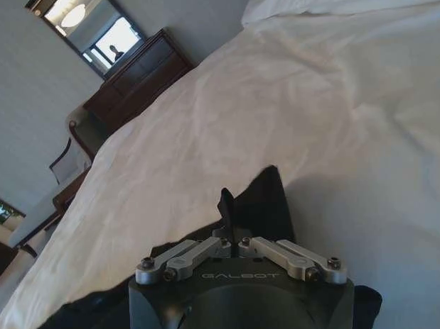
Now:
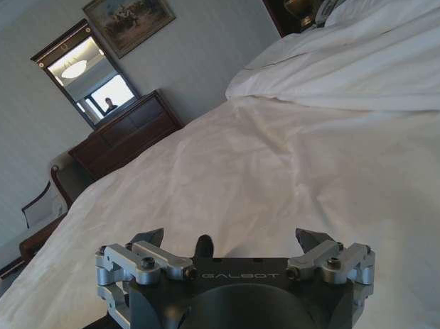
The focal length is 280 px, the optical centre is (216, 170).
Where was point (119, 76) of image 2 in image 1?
[122, 18]
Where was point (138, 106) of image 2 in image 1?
[146, 48]
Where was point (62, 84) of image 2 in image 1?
[65, 34]
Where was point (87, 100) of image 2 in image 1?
[93, 50]
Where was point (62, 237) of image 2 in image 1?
[89, 190]
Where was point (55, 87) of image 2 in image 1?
[58, 38]
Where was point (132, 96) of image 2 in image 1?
[138, 39]
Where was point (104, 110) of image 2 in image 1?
[111, 58]
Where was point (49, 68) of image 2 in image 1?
[46, 16]
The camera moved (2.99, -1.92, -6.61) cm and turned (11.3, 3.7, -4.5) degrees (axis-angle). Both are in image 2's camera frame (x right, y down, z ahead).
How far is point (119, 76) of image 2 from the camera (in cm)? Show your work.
In image 1: (122, 18)
Lens distortion: small
Without the rotation = (122, 18) rotated by (-11.3, -3.7, 4.5) degrees = (120, 74)
Shift in y = 74 - 76 = -2 px, too small to triangulate
Depth: about 321.8 cm
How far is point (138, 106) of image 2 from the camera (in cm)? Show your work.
In image 1: (146, 48)
Lens distortion: small
Without the rotation = (146, 48) rotated by (-11.3, -3.7, 4.5) degrees = (139, 102)
Shift in y = 102 - 106 = -4 px, too small to triangulate
Depth: about 291.8 cm
